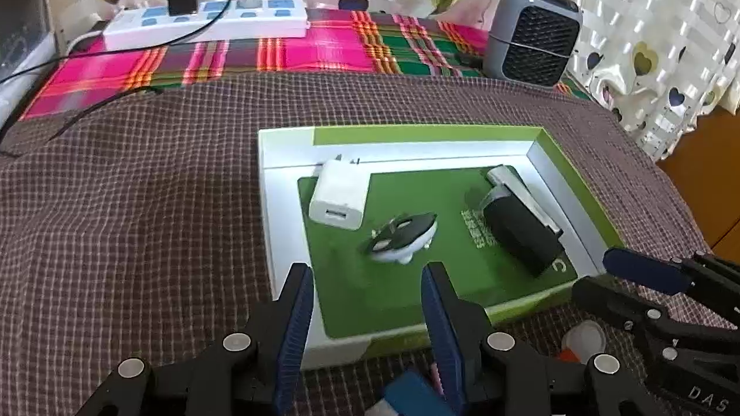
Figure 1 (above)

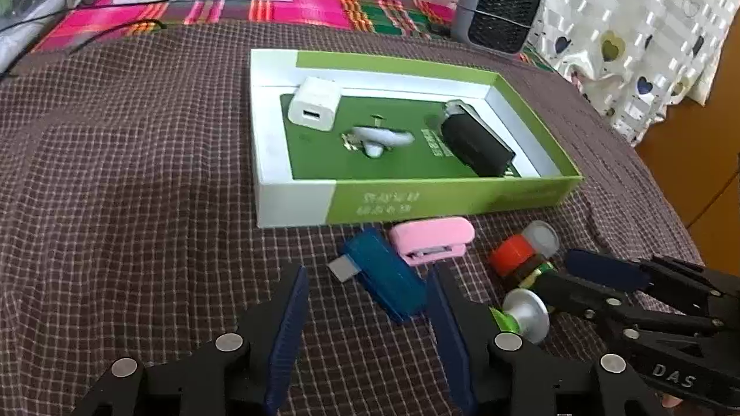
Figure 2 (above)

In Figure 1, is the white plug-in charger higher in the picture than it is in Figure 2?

no

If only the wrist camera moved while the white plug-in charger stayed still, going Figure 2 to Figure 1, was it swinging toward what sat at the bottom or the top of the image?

the top

